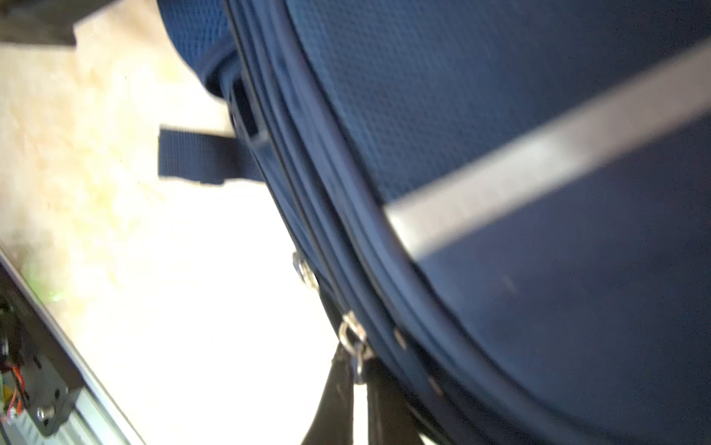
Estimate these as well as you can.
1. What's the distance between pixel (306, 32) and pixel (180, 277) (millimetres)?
About 181 mm.
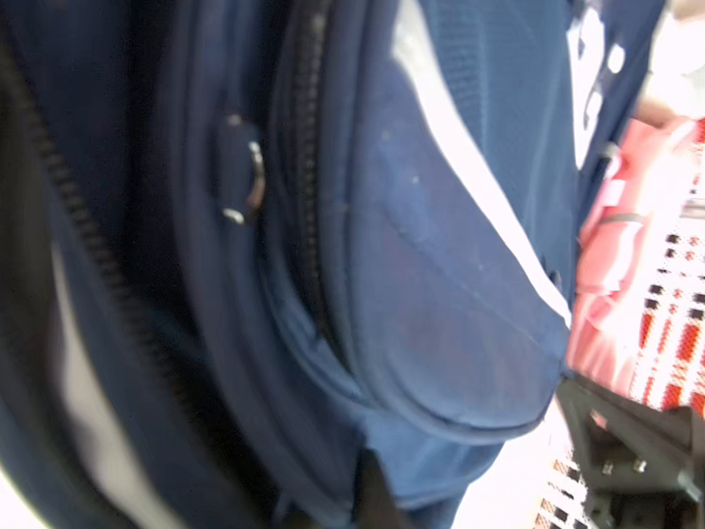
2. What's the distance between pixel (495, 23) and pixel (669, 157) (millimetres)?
About 421 mm.
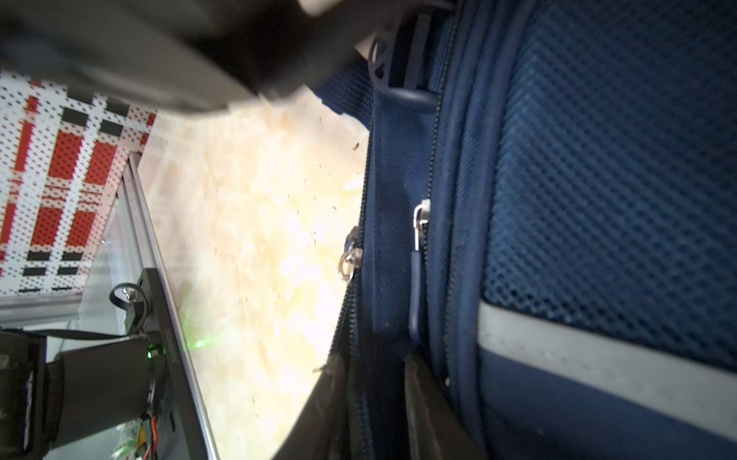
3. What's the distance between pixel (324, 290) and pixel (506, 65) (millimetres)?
About 124 mm.
